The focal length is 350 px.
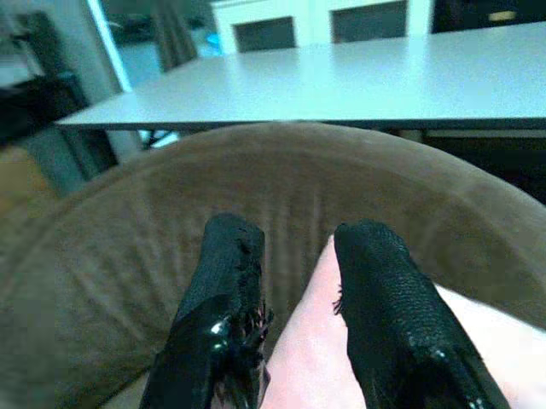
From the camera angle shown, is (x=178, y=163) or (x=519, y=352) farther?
(x=178, y=163)

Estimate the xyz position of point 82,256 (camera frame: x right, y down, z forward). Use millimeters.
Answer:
(-298, 85, 534)

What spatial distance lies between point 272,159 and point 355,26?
0.750 metres

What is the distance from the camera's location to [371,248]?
7.8 centimetres

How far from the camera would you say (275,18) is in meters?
1.119

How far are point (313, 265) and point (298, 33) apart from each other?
90.8 cm

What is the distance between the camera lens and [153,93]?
0.948 metres

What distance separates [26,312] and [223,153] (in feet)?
1.217

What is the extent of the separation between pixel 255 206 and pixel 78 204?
11.65 inches

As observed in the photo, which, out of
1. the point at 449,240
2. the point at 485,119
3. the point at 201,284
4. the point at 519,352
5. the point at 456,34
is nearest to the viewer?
the point at 201,284

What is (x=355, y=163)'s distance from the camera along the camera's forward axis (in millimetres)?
463

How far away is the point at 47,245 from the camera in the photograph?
1.733 feet

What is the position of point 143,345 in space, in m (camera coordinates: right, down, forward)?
(-0.224, 0.247, 0.591)

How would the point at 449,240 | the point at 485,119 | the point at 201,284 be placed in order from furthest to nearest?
1. the point at 485,119
2. the point at 449,240
3. the point at 201,284

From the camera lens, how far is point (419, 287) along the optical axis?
0.212 ft

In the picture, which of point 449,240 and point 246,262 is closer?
point 246,262

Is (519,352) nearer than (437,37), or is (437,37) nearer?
(519,352)

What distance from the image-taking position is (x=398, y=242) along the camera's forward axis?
0.083m

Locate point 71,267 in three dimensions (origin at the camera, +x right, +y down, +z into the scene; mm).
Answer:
(-312, 100, 528)

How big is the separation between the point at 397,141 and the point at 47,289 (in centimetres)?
55.6

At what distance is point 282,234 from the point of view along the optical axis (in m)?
0.491

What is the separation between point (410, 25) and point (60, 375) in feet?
3.775

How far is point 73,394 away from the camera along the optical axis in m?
0.545
